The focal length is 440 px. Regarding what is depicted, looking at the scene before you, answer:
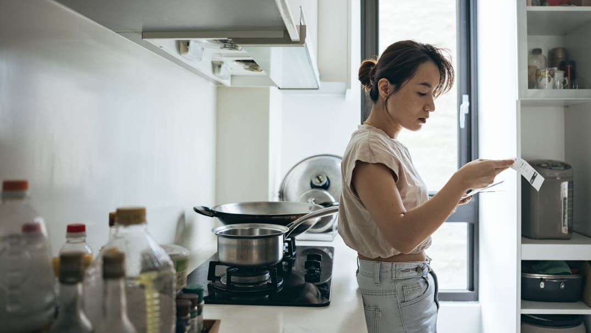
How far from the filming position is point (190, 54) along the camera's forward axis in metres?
1.27

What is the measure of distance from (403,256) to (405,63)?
53 centimetres

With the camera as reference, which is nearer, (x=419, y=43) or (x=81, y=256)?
(x=81, y=256)

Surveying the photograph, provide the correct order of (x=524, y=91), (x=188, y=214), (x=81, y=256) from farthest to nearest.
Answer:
(x=524, y=91), (x=188, y=214), (x=81, y=256)

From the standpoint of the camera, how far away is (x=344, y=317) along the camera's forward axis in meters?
1.00

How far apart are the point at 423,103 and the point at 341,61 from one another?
0.81m

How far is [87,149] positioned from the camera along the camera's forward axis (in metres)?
0.90

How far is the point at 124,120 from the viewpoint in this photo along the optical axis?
108cm

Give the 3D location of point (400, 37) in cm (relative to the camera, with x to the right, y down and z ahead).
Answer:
(63, -77, 263)

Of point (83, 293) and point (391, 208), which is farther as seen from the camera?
point (391, 208)

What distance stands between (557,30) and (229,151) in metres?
1.67

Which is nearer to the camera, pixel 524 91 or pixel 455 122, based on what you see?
pixel 524 91

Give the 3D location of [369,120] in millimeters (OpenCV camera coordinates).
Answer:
(223, -136, 1308)

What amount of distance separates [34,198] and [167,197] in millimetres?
655

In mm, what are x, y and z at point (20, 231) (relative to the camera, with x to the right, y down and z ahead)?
(-310, 74, 507)

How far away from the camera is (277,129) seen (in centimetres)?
232

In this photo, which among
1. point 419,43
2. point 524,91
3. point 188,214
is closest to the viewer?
point 419,43

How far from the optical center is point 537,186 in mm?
1179

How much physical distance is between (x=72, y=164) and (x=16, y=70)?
0.70 feet

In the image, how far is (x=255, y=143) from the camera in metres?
1.97

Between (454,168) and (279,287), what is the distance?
69.6 inches

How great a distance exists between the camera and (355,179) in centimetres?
111

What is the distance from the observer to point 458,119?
2592mm
